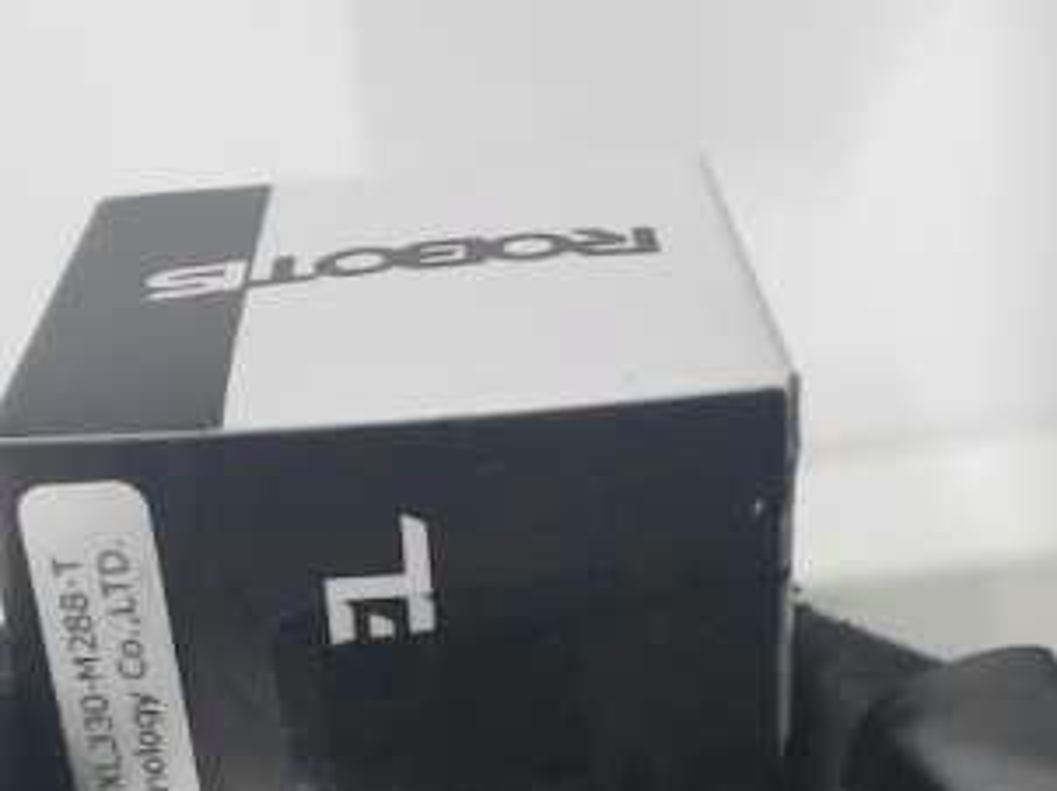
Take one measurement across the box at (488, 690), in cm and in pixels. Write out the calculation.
Real size ≈ 4.5 cm
Endpoints: (29, 722), (783, 670)
Size in pixels = √((783 − 29)² + (722 − 670)²) = 756 px
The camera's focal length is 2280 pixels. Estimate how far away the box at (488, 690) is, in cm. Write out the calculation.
Depth = focal length × real size ÷ size in pixels = 2280 × 4.5 ÷ 756 = 13.6 cm
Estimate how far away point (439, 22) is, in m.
0.235
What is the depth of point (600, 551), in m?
0.131
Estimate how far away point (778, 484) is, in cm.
12.8
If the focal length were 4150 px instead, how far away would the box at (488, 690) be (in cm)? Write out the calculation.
Depth = focal length × real size ÷ size in pixels = 4150 × 4.5 ÷ 756 = 24.7 cm
